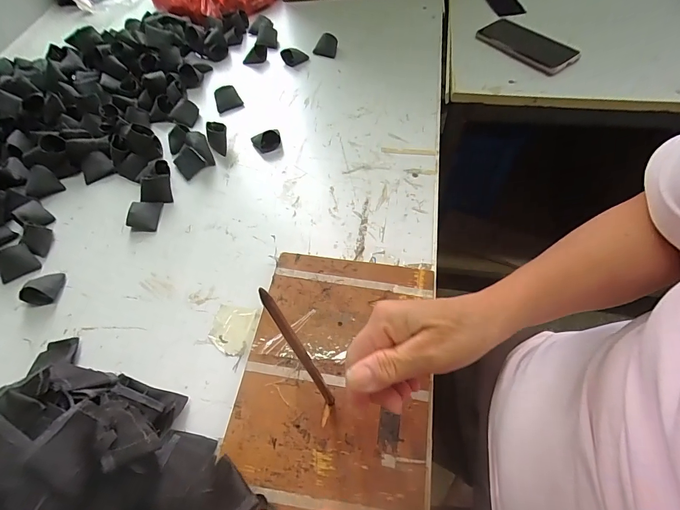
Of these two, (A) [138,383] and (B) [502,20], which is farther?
(B) [502,20]

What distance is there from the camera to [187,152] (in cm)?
52.0

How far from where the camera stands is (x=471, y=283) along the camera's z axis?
1.146m

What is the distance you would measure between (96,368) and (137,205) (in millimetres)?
211

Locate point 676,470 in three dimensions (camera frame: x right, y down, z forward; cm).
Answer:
(16.8, 10.7, 18.3)

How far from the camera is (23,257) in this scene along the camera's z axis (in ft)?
1.475

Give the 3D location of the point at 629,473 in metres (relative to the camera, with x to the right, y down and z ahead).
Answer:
(0.172, 0.130, 0.218)

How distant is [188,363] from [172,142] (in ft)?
1.093

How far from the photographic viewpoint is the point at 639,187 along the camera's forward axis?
0.676 m

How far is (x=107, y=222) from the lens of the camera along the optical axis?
49.0cm

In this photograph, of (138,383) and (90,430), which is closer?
(90,430)

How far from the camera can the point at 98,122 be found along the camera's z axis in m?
0.569

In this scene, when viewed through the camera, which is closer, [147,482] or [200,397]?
[147,482]

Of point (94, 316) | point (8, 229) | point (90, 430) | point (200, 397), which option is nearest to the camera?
point (90, 430)

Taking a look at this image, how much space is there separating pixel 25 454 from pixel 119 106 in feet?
1.634

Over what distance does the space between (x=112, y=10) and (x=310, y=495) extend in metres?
0.969

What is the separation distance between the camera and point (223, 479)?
0.304 meters

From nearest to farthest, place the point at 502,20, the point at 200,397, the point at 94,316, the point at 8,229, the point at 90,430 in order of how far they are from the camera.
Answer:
the point at 90,430
the point at 200,397
the point at 94,316
the point at 8,229
the point at 502,20

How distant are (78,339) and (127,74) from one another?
45.0cm

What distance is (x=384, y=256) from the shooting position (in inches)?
17.27

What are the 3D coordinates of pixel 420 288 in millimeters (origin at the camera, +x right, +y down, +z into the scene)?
(87, 36, 399)

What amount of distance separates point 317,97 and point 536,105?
352 mm

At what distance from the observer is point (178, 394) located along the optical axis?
0.361 metres
